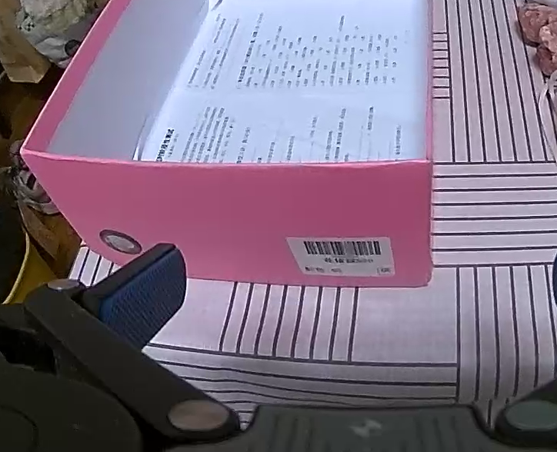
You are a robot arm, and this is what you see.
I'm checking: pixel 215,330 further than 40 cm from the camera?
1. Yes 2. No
2

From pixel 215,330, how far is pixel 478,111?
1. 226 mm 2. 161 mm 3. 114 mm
1

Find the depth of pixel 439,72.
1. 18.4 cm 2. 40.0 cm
2

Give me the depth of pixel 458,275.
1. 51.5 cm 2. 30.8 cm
2

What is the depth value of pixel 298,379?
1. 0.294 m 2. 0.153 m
1

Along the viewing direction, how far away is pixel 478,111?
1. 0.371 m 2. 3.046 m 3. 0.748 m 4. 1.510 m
1

